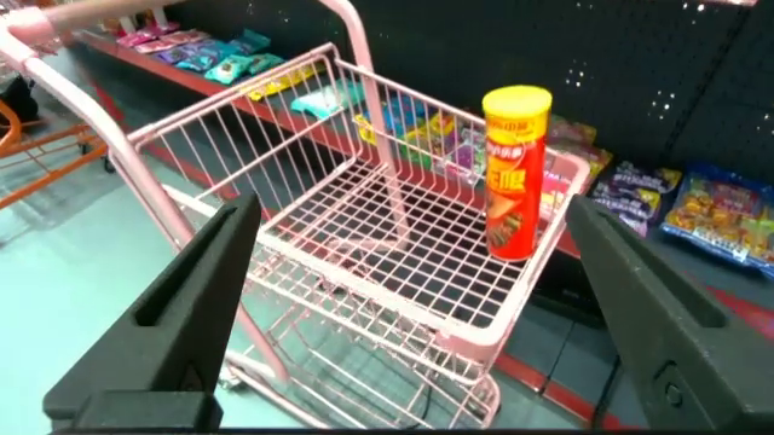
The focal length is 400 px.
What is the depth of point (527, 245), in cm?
49.6
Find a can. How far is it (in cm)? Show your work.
Pixel: (514, 175)
Opposite edges: (486, 169), (541, 175)
Size in the image = √((541 − 486)² + (175 − 169)²) = 55 px
Real size ≈ 6.0 cm
Distance = focal length × real size ÷ size in the image = 400 × 6.0 ÷ 55 = 43.6 cm
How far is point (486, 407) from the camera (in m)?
0.867
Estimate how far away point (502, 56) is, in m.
0.883
